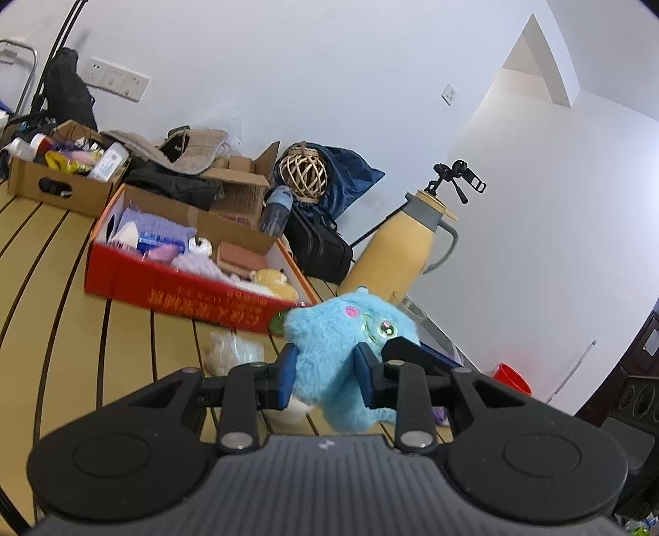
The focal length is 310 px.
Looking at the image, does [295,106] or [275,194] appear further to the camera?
[295,106]

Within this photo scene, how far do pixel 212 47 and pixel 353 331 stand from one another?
1075 mm

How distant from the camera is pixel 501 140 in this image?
2.164m

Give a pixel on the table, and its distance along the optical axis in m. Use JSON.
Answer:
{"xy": [124, 342], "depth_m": 0.272}

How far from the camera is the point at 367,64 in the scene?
102.7 centimetres

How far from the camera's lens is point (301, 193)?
1.052 meters

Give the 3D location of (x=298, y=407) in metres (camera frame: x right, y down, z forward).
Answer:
(-0.031, 0.143, 0.311)

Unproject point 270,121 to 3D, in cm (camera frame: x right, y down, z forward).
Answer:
(-21.0, -56.5, 101.7)

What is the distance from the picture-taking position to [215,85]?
2.802ft

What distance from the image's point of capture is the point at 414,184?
148.5cm

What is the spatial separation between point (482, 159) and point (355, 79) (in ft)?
5.714

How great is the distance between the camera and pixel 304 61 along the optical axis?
93.1 cm

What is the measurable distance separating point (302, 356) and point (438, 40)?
1547 mm

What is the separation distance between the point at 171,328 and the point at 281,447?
1.106 feet

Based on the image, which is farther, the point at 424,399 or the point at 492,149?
the point at 492,149

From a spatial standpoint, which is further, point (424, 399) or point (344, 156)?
point (344, 156)

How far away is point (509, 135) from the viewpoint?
6.942 ft

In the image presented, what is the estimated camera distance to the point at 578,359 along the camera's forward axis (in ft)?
4.783
